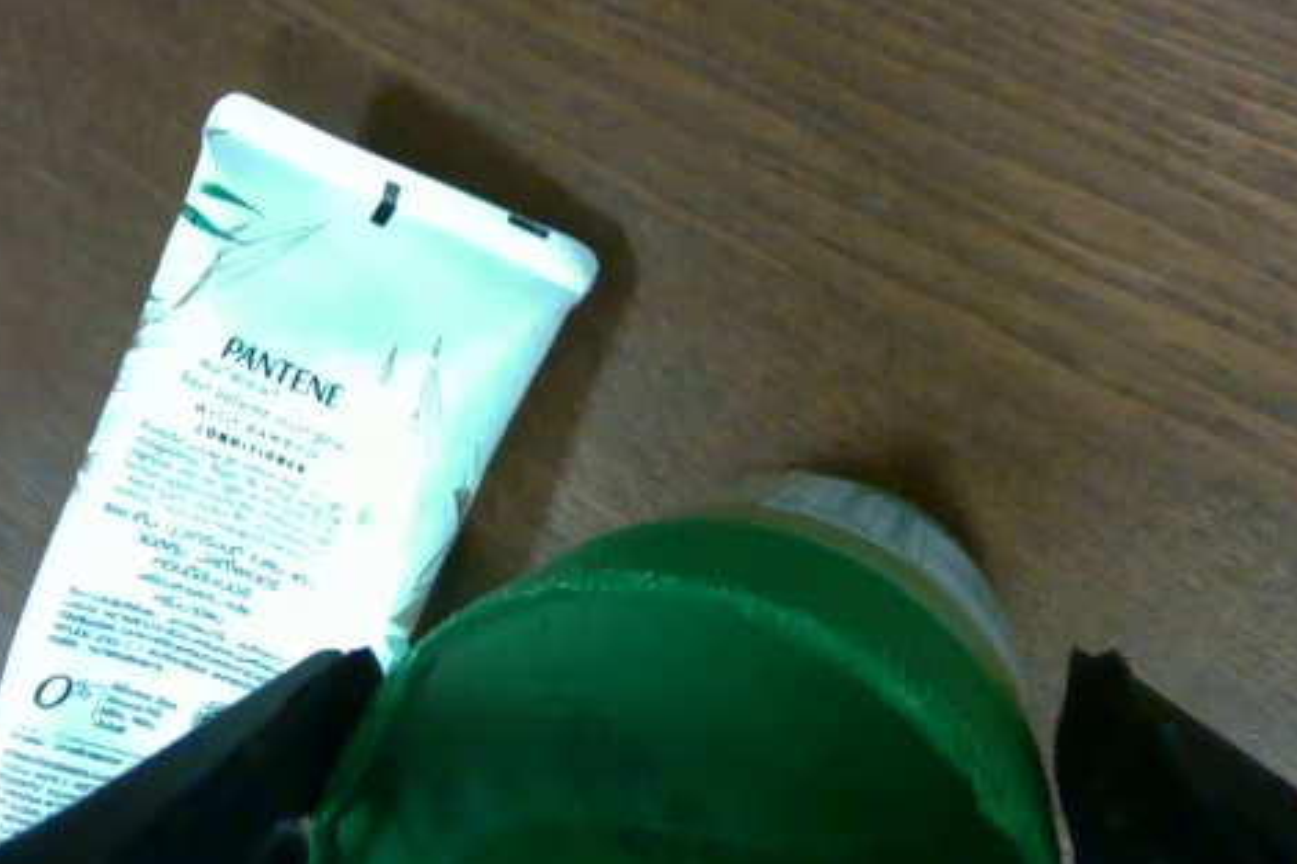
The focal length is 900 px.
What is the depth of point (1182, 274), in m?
0.14
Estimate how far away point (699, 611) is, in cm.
7.2
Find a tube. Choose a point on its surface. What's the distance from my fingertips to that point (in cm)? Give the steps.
Where the fingertips would meet: pixel (696, 707), depth ≈ 9.5 cm
Tube: pixel (360, 302), depth ≈ 15.3 cm
Ahead = object depth − fingertip depth = 15.3 − 9.5 = 5.8 cm
Right of the fingertips ≈ -5.8 cm
Down from the fingertips ≈ -4.8 cm
Straight-line distance = √(ahead² + right² + down²) = √(5.8² + (-5.8)² + (-4.8)²) = 9.5 cm
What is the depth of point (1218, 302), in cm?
13.6
